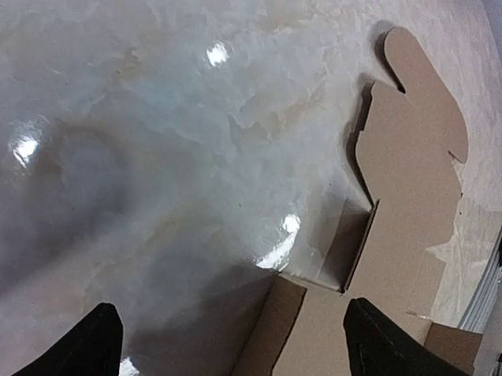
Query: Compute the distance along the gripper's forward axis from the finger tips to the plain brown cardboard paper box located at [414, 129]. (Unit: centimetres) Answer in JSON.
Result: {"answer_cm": 17.0}
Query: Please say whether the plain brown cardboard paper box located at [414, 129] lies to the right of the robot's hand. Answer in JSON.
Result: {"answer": true}
